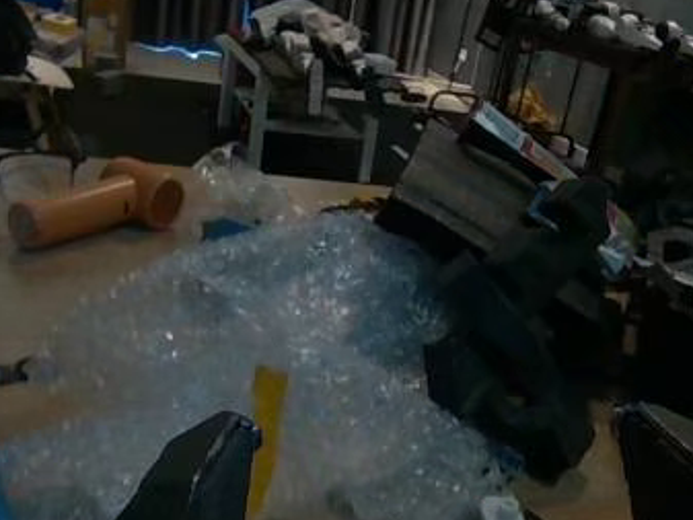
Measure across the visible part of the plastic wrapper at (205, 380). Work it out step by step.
Actual size ≈ 17.2 cm
Edge pixels: (48, 350), (479, 435)
Size in pixels = √((479 - 48)² + (435 - 350)²) = 439 px
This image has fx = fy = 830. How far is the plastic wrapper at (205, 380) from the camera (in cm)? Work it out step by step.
Distance = focal length · actual size / size in pixels = 830 · 17.2 / 439 = 32.5 cm
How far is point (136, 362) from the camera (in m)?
0.297
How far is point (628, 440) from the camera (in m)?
0.108
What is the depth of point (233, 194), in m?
0.581
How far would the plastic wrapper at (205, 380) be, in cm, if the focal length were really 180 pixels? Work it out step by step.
Distance = focal length · actual size / size in pixels = 180 · 17.2 / 439 = 7.1 cm
